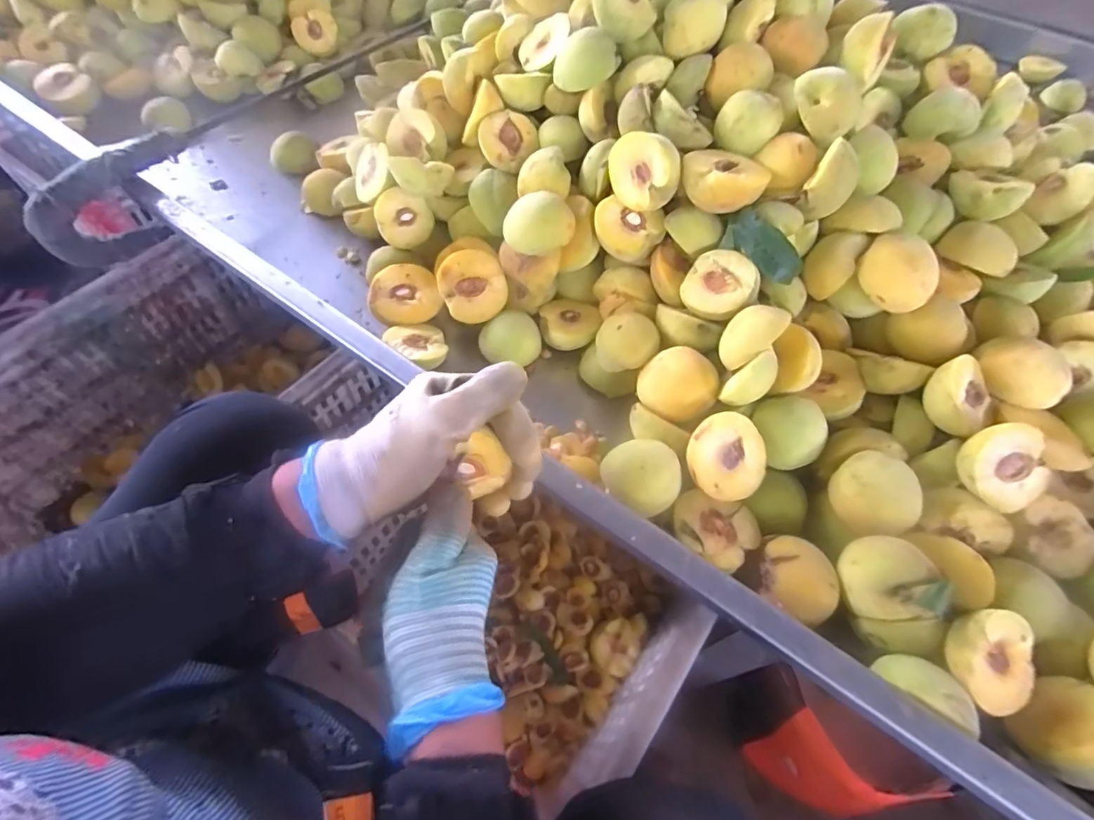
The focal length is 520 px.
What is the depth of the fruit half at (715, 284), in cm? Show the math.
Endpoints: (680, 285), (760, 284)
Real size: about 6.5 cm
Size in pixels = sqrt((760 - 680)^2 + (285 - 284)^2) = 80 px
Distance from the camera = focal length * real size / size in pixels = 520 * 6.5 / 80 = 42.2 cm
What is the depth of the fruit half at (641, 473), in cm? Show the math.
Endpoints: (600, 478), (682, 478)
Real size: about 6.0 cm
Size in pixels = 682 - 600 = 82 px
Distance from the camera = focal length * real size / size in pixels = 520 * 6.0 / 82 = 38.0 cm
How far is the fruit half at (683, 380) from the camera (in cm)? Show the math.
Endpoints: (636, 383), (720, 383)
Real size: about 6.8 cm
Size in pixels = 720 - 636 = 84 px
Distance from the camera = focal length * real size / size in pixels = 520 * 6.8 / 84 = 42.1 cm
